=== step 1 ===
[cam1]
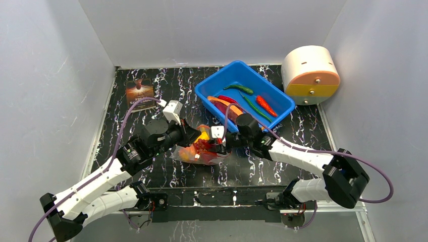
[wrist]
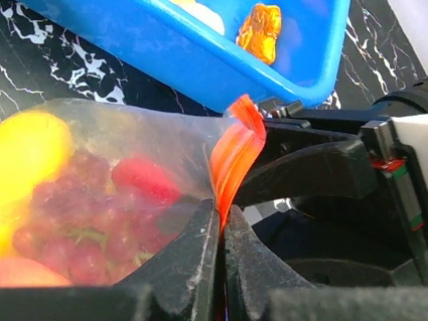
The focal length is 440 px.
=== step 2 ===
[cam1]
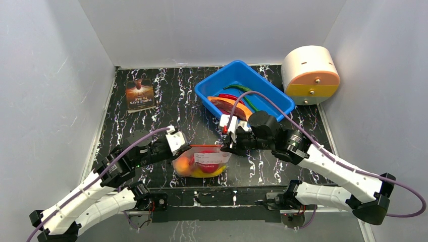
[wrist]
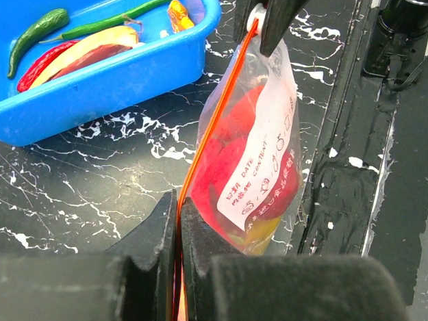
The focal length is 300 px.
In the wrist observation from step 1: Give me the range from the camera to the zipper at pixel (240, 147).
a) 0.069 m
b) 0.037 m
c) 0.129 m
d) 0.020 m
c
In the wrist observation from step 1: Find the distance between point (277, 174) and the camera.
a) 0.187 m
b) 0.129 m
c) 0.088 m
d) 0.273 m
a
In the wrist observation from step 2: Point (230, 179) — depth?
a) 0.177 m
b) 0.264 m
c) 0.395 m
a
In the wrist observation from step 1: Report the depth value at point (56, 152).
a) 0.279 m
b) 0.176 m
a
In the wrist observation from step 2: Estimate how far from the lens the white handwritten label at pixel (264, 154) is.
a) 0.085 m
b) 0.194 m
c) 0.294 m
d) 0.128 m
b
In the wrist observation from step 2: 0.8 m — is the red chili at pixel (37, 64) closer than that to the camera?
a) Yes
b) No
a
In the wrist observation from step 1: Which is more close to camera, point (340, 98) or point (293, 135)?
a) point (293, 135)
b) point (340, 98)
a
